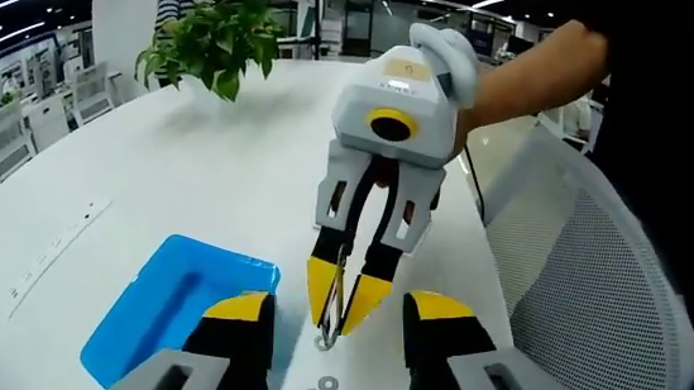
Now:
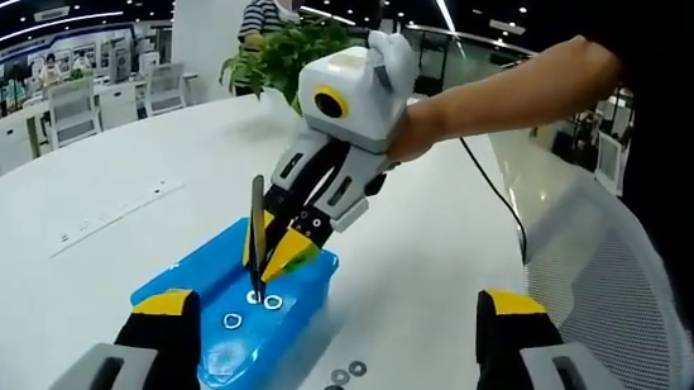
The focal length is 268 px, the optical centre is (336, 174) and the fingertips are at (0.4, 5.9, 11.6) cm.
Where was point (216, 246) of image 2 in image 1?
[161, 259]
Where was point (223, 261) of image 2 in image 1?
[171, 274]
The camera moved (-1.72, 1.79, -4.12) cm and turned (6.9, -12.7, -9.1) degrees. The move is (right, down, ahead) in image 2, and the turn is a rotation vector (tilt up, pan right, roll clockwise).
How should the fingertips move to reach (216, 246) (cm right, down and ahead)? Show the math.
Same point in image 1: (161, 259)
Lens distortion: too large to triangulate
Estimated depth ~ 25.0 cm
Right of the camera ~ -12.4 cm
Down from the camera ~ 7.4 cm
From the fingertips = (right, down, depth) - fingertips = (-12.4, 7.4, 25.0) - (0.4, 5.9, 11.6) = (-12.8, 1.5, 13.4) cm
Between the fingers? no
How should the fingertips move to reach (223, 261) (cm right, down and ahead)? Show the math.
Same point in image 1: (171, 274)
Lens distortion: too large to triangulate
Estimated depth ~ 26.1 cm
Right of the camera ~ -12.3 cm
Down from the camera ~ 9.4 cm
From the fingertips = (right, down, depth) - fingertips = (-12.3, 9.4, 26.1) - (0.4, 5.9, 11.6) = (-12.7, 3.5, 14.5) cm
Between the fingers? no
